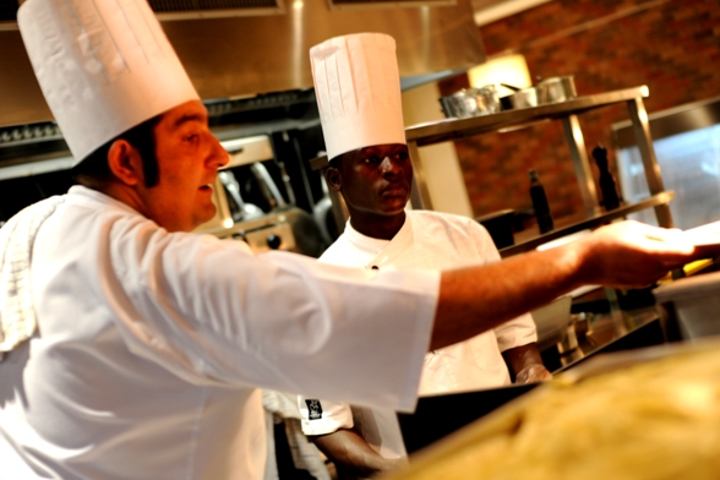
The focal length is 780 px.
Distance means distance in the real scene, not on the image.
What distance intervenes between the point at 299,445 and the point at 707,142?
407 centimetres

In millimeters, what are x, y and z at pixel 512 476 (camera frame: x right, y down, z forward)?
(138, 215, 705)

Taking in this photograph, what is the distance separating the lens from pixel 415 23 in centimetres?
444

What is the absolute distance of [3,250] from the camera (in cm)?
136

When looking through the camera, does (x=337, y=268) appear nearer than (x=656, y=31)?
Yes

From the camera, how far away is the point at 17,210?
3782 millimetres

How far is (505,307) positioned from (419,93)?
513cm

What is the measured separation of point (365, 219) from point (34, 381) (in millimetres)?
1183

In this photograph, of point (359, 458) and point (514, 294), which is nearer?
point (514, 294)

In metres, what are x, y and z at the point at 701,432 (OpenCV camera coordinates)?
(0.30, 0.17, 0.69)

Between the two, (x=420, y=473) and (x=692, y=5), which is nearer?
(x=420, y=473)

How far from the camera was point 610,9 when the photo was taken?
6.97 metres

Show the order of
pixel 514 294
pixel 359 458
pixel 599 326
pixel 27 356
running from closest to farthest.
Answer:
pixel 514 294 < pixel 27 356 < pixel 359 458 < pixel 599 326

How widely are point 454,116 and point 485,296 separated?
2.02 meters

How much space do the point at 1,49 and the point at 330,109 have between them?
1559mm

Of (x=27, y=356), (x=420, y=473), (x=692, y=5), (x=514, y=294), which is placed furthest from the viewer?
(x=692, y=5)

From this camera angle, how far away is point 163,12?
11.6ft

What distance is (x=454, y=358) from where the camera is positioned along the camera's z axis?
2.13m

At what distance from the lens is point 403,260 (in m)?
2.29

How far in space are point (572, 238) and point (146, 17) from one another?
284 centimetres

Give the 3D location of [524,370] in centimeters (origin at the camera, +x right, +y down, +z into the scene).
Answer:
(47, 37, 220)

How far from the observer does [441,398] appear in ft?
4.58

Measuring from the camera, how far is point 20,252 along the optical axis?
1332 millimetres
